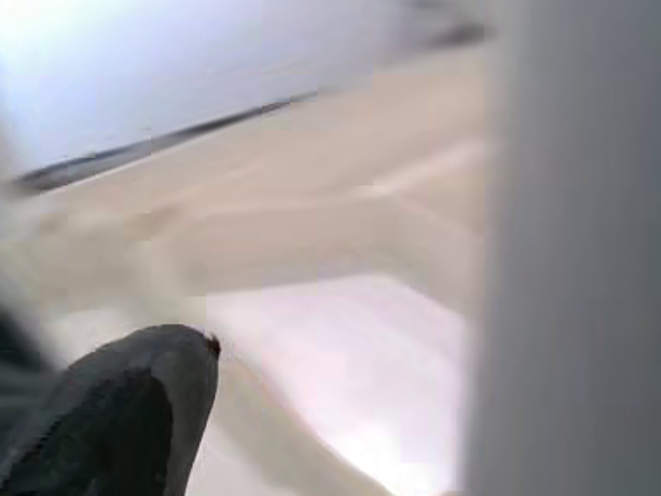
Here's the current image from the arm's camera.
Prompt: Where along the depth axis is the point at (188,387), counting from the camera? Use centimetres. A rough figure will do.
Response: 8 cm

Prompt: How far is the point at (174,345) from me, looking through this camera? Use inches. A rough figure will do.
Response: 3 in

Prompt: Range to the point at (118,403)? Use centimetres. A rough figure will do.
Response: 8 cm

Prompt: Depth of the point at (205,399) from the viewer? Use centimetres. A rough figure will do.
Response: 9 cm

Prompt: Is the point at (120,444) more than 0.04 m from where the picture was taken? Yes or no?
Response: yes

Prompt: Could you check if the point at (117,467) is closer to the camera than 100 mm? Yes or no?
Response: yes

